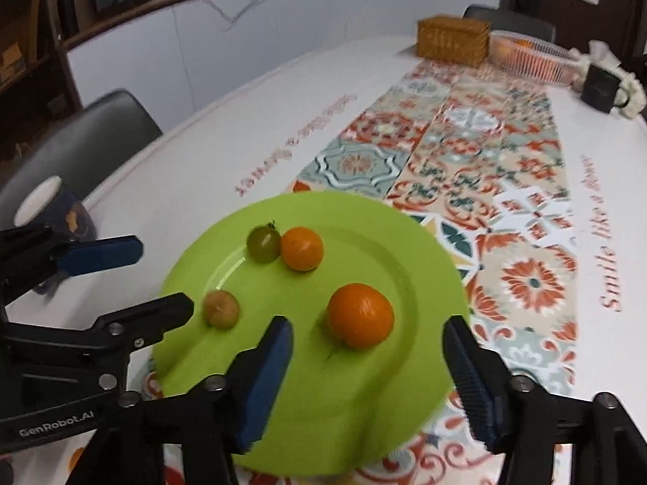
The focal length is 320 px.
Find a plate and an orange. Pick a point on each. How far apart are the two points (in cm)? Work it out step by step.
Plate: pixel (347, 407), depth ≈ 16.2 cm
Orange: pixel (358, 313), depth ≈ 17.5 cm
Difference across the image ≈ 5.5 cm
Depth difference = 17.5 - 16.2 = 1.3 cm
Straight-line distance = sqrt(difference across the image^2 + depth difference^2) = sqrt(5.5^2 + 1.3^2) = 5.7 cm
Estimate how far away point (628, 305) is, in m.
0.208
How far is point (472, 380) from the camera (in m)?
0.085
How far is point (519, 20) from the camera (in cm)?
87.0
